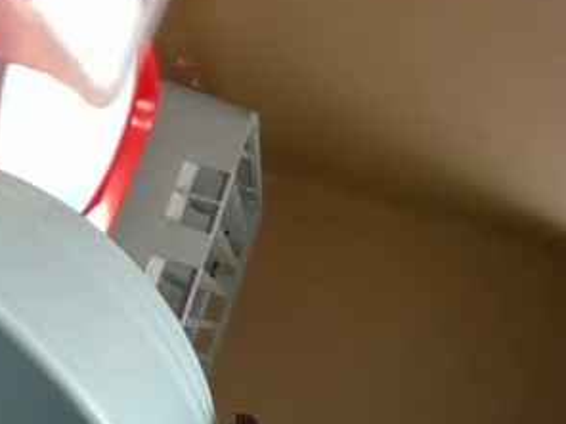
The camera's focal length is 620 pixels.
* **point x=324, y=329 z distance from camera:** 112 centimeters.
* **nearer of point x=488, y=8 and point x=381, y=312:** Point x=488, y=8.
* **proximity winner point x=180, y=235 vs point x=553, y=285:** Point x=180, y=235.
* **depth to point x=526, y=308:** 115 centimeters.
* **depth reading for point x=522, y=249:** 116 centimeters.
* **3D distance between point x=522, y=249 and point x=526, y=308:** 11 centimeters.
